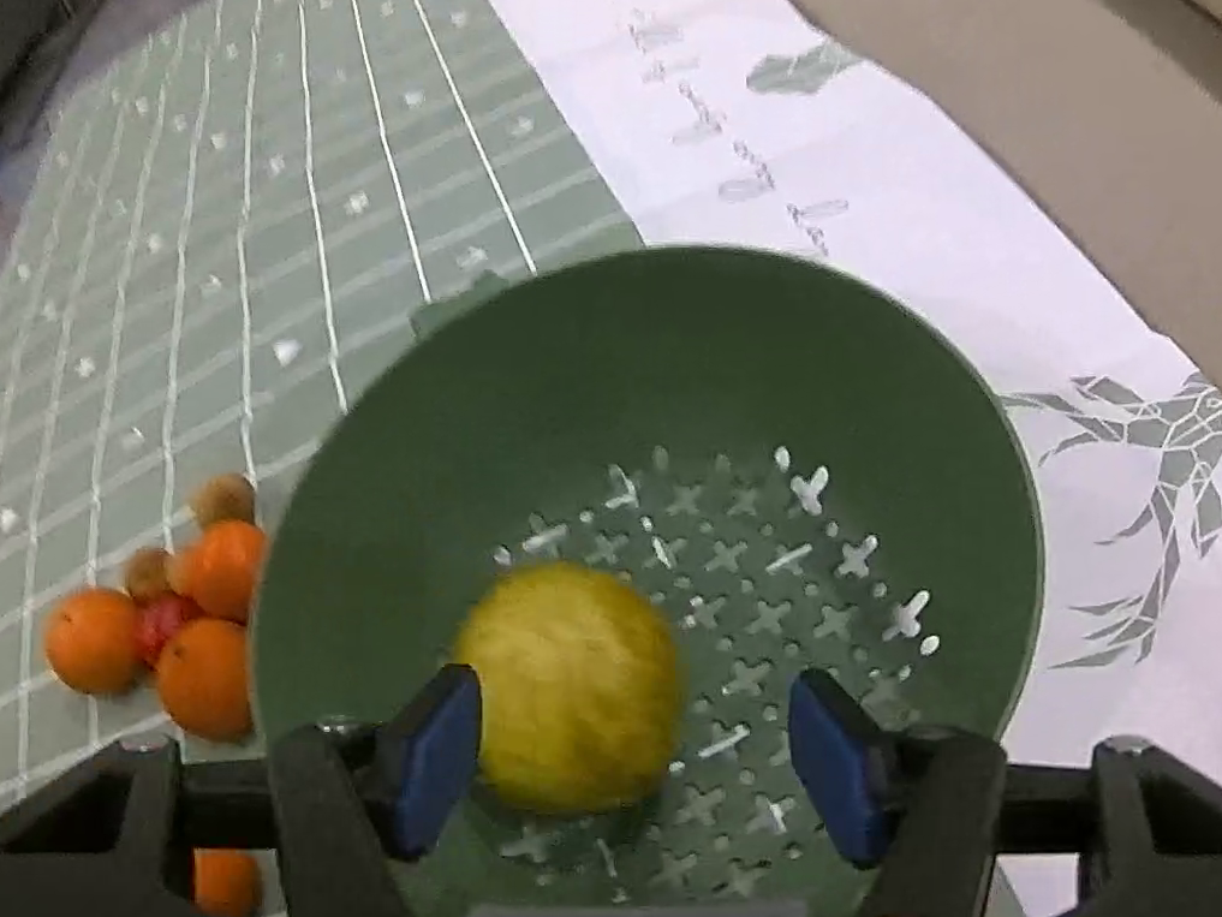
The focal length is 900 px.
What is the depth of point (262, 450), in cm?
37.5
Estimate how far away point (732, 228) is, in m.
0.37
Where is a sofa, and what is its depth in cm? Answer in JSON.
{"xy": [1132, 84], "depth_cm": 36.4}
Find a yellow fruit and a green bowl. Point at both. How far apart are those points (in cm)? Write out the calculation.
Yellow fruit: at (573, 685), depth: about 21.8 cm
Green bowl: at (651, 337), depth: about 27.4 cm
Offset in the image plane: about 9.6 cm
Depth offset = 27.4 - 21.8 = 5.6 cm
Total distance = sqrt(offset in the image plane^2 + depth offset^2) = sqrt(9.6^2 + 5.6^2) = 11.1 cm
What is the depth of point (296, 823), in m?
0.07
